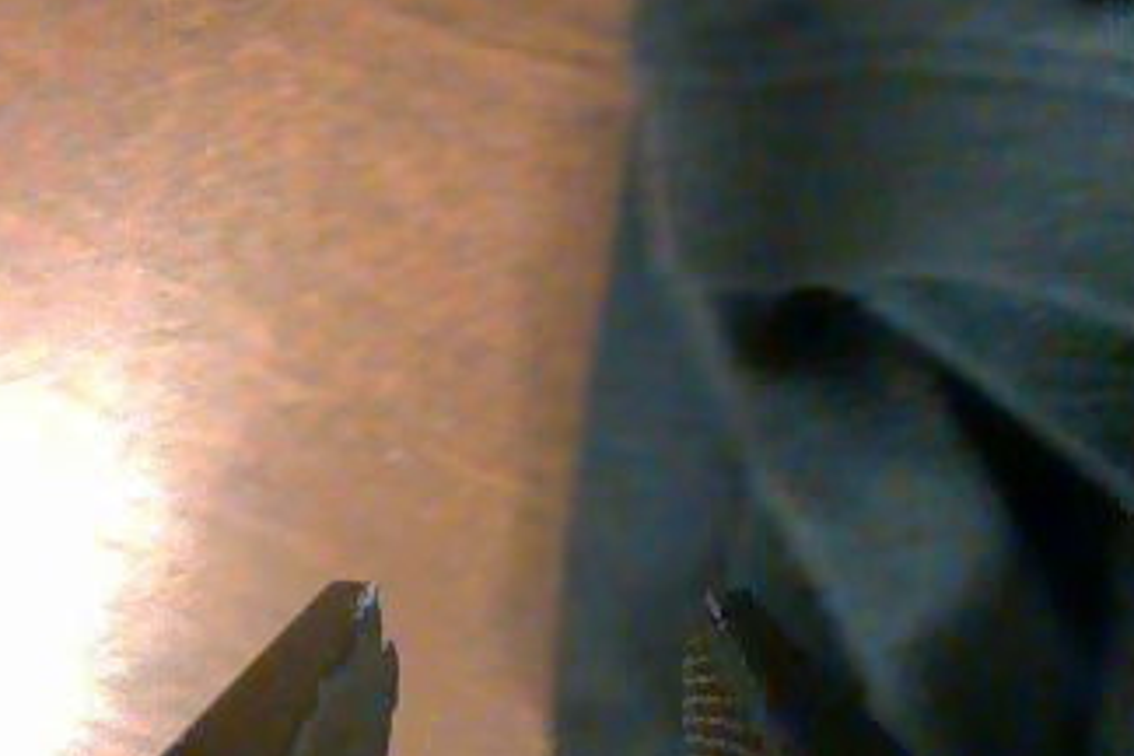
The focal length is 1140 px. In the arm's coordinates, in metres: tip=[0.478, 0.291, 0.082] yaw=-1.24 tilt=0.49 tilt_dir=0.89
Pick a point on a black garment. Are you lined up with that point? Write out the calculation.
Black garment: pixel (1128, 348)
Spot straight below the gripper: (680, 447)
Error right in the image ≈ 0.049 m
Error up in the image ≈ 0.025 m
Image right, in the arm's axes = (cos(yaw), sin(yaw)) = (cos(-1.24), sin(-1.24)) = (0.325, -0.946)
Image up, in the arm's axes = (-sin(yaw), cos(yaw)) = (0.946, 0.325)
Move = error right × image right + error up × image up = 0.049 × (0.325, -0.946) + 0.025 × (0.946, 0.325) = (0.040, -0.038) m
Target = tip + move = (0.478, 0.291) + (0.040, -0.038) = (0.518, 0.253) m
Distance to move = √(0.040² + (-0.038)²) = 0.055 m
Lined up (within 0.02 m)? 0.055 ≥ 0.02, so no
